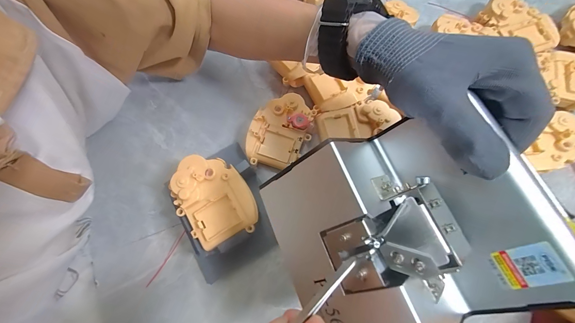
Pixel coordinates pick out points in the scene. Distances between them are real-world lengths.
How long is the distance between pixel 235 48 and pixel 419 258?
257 millimetres

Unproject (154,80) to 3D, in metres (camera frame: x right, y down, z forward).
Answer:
(-0.198, -0.121, 0.374)

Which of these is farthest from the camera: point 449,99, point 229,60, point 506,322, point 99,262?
point 229,60

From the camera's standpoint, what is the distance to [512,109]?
0.145 meters

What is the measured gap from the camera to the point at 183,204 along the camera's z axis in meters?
0.261

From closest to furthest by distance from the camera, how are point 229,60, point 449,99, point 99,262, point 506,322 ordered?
point 449,99 < point 506,322 < point 99,262 < point 229,60

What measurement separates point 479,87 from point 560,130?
25.3cm

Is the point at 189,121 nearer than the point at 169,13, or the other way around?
the point at 169,13

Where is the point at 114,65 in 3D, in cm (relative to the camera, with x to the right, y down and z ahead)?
(-18.8, -10.4, 27.3)

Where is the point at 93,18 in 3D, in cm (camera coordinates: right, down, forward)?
(-16.8, -12.4, 21.7)

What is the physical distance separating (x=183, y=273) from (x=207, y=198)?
0.110 metres

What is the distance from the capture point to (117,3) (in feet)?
0.689

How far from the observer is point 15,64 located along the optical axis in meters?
0.159

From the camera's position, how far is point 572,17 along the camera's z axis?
0.346 m

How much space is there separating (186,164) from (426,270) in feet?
0.762

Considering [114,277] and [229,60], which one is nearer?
[114,277]

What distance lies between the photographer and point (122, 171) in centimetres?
33.6

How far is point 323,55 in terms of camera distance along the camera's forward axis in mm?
205

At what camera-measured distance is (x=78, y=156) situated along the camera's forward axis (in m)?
0.234

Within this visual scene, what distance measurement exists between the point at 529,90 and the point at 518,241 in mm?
82

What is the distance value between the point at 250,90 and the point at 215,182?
0.514 feet

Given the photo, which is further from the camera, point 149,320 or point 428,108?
point 149,320

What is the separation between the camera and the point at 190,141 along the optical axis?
344mm
